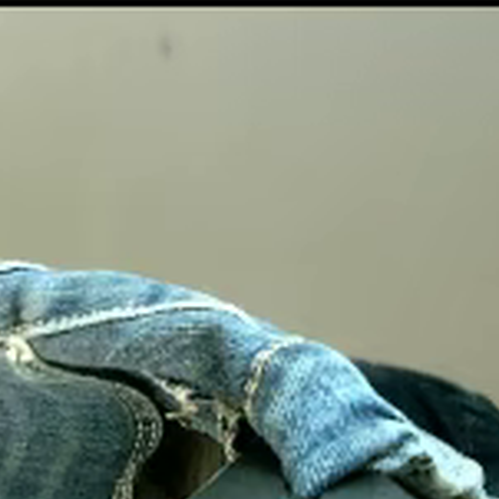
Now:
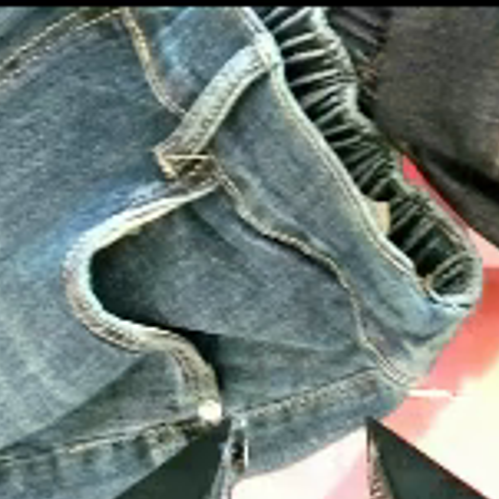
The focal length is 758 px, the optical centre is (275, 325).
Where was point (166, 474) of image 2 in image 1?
on the gripper
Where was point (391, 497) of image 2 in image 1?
on the gripper
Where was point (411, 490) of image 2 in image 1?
on the gripper
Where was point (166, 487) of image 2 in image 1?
on the gripper
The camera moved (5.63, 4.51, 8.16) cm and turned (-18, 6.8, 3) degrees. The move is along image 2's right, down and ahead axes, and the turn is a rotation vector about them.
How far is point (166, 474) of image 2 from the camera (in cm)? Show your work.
Match in image 1: it moves with the camera, so can't triangulate
Estimated depth ≈ 15.9 cm
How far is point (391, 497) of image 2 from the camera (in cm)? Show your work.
Match in image 1: it moves with the camera, so can't triangulate
Estimated depth ≈ 16.6 cm
